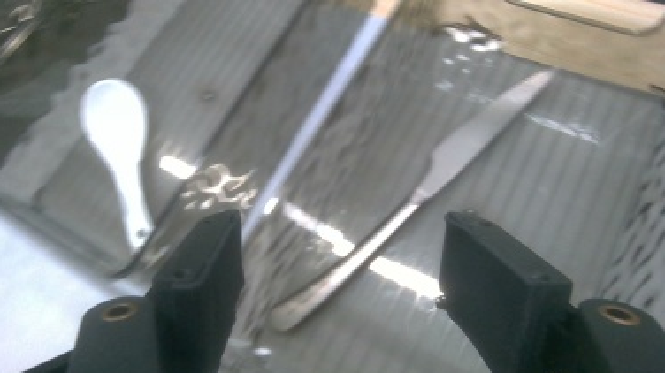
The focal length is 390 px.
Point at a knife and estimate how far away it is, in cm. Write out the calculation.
Position in the image: (460, 147)
Opposite edges: (278, 330), (531, 76)
Size in pixels = sqrt((531 - 278)^2 + (330 - 76)^2) = 359 px
True size ≈ 22.5 cm
Distance from the camera = focal length * true size / size in pixels = 390 * 22.5 / 359 = 24.4 cm
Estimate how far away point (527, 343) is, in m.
0.071
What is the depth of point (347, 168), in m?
0.227
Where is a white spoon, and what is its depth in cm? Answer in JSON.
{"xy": [114, 110], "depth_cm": 26.4}
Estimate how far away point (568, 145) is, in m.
0.230
